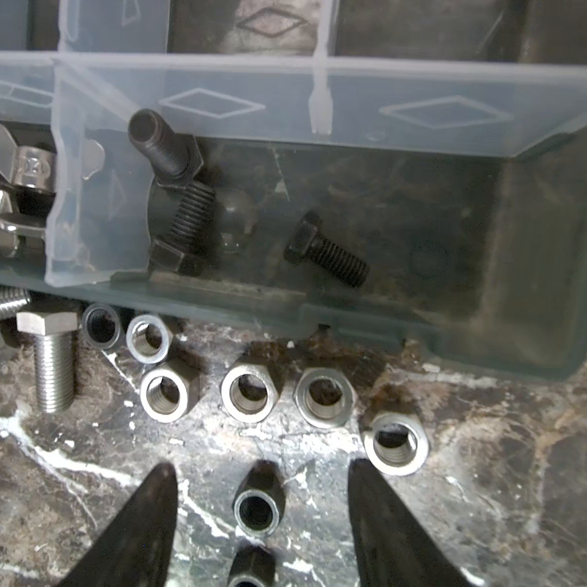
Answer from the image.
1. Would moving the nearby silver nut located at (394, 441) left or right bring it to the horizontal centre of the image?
left
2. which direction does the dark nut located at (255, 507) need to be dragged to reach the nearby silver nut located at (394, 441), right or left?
right
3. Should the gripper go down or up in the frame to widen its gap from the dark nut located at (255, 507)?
up
